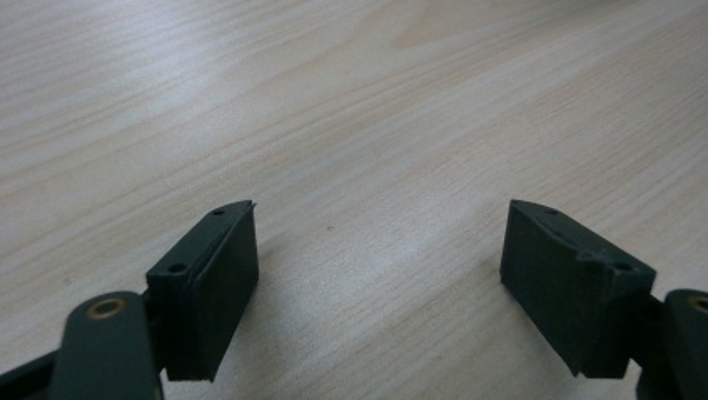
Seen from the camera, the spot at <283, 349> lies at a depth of 9.6 cm.
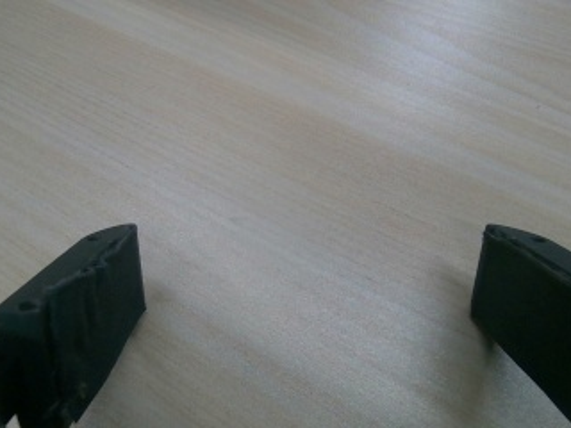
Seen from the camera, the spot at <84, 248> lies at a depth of 7.2 cm.
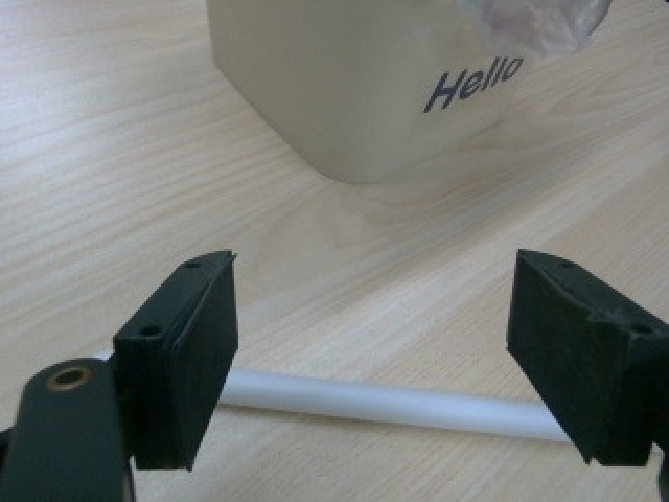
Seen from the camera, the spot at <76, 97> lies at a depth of 23.1 cm.
